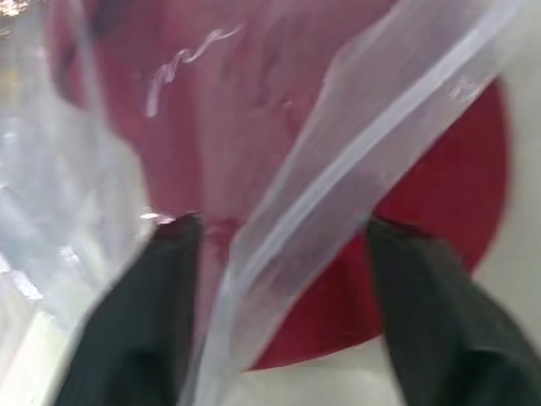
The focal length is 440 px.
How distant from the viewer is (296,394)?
137 mm

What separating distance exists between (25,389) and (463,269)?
31.2 centimetres

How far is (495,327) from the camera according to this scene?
6.9cm

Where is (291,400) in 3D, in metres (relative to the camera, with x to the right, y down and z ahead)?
(0.006, 0.062, 0.138)

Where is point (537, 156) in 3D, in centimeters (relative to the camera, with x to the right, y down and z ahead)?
(6.8, -1.2, 11.7)

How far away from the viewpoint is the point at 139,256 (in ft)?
0.25

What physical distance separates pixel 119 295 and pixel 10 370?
0.31m

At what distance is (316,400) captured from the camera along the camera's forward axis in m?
0.13

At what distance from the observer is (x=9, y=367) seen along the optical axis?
1.013 feet

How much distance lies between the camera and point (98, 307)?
0.07m

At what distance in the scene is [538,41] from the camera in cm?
12.0

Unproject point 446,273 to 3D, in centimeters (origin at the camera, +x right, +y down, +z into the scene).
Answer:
(3.0, 1.2, 7.6)

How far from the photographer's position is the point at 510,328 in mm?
70

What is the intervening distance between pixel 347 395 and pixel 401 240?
6.3 cm

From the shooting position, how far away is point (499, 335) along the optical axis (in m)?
0.07
